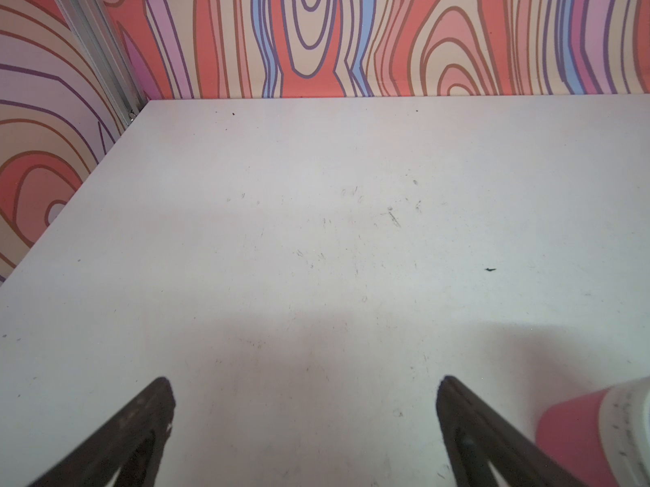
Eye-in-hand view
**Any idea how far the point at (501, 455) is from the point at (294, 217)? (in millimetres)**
Best guess: 196 millimetres.

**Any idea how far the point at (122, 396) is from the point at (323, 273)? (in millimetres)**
Best guess: 144 millimetres.

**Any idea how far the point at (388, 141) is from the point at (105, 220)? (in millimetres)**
Best guess: 294 millimetres.

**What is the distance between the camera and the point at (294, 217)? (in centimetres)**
I'd say 23.9 centimetres.

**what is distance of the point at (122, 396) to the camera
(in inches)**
Its depth is about 6.0 inches.

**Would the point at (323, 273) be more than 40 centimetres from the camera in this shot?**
no

